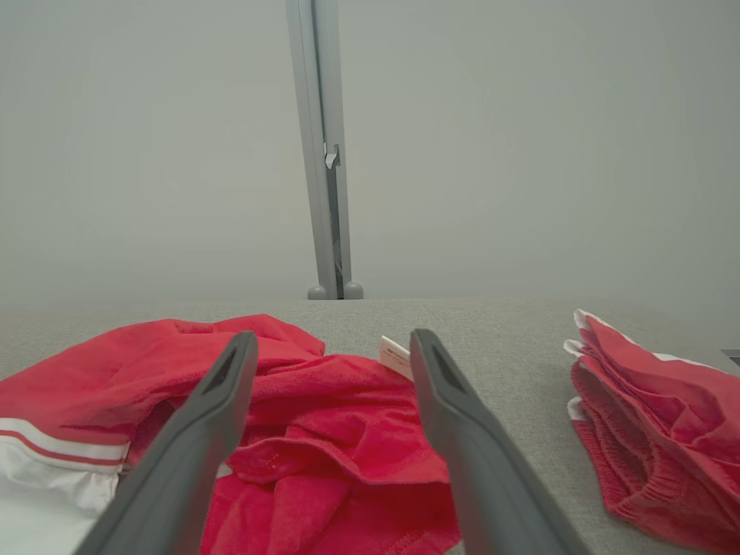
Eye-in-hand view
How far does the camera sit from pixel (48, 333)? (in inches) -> ~15.6 in.
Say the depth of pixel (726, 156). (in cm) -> ~65.5 cm.
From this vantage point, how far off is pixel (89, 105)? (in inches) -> ~24.1 in.
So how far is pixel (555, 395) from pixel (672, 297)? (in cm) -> ~64.1 cm.
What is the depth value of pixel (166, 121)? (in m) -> ~0.628 m.
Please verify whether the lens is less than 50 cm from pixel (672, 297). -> Nope.
